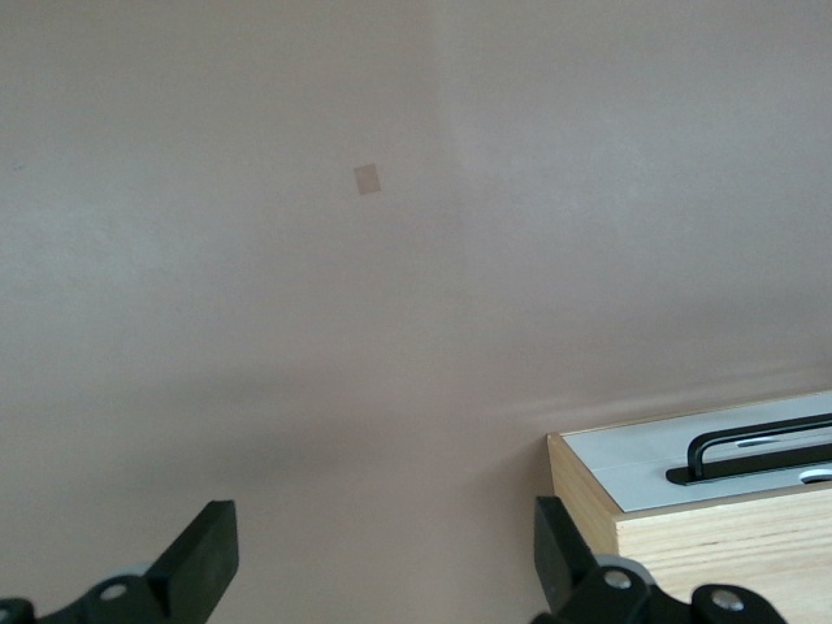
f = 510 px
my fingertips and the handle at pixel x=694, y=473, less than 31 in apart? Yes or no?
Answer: Yes
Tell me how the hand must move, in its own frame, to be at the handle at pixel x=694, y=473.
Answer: Right: 9.3 in / down: 3.5 in / forward: 9.5 in
